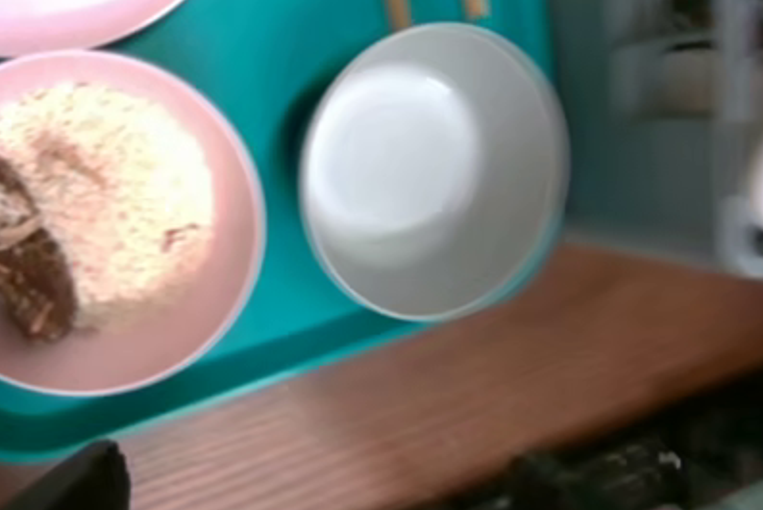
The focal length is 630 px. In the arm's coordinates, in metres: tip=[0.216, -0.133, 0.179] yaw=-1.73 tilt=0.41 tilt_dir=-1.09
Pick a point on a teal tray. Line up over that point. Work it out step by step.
Teal tray: pixel (283, 16)
Spot straight below the gripper: (178, 247)
Error right in the image ≈ 0.049 m
Error up in the image ≈ 0.094 m
Image right, in the arm's axes = (cos(yaw), sin(yaw)) = (cos(-1.73), sin(-1.73)) = (-0.159, -0.987)
Image up, in the arm's axes = (-sin(yaw), cos(yaw)) = (0.987, -0.159)
Move = error right × image right + error up × image up = 0.049 × (-0.159, -0.987) + 0.094 × (0.987, -0.159) = (0.085, -0.063) m
Goal = tip + move = (0.216, -0.133) + (0.085, -0.063) = (0.301, -0.196) m
Distance to move = √(0.085² + (-0.063)²) = 0.106 m
Lined up to begin with (within 0.02 m)? 0.106 ≥ 0.02, so no
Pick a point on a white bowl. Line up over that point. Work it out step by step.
White bowl: pixel (437, 137)
Spot straight below the gripper: (178, 247)
Error right in the image ≈ 0.121 m
Error up in the image ≈ 0.044 m
Image right, in the arm's axes = (cos(yaw), sin(yaw)) = (cos(-1.73), sin(-1.73)) = (-0.159, -0.987)
Image up, in the arm's axes = (-sin(yaw), cos(yaw)) = (0.987, -0.159)
Move = error right × image right + error up × image up = 0.121 × (-0.159, -0.987) + 0.044 × (0.987, -0.159) = (0.024, -0.126) m
Goal = tip + move = (0.216, -0.133) + (0.024, -0.126) = (0.240, -0.259) m
Distance to move = √(0.024² + (-0.126)²) = 0.128 m
Lined up to begin with (within 0.02 m)? 0.128 ≥ 0.02, so no
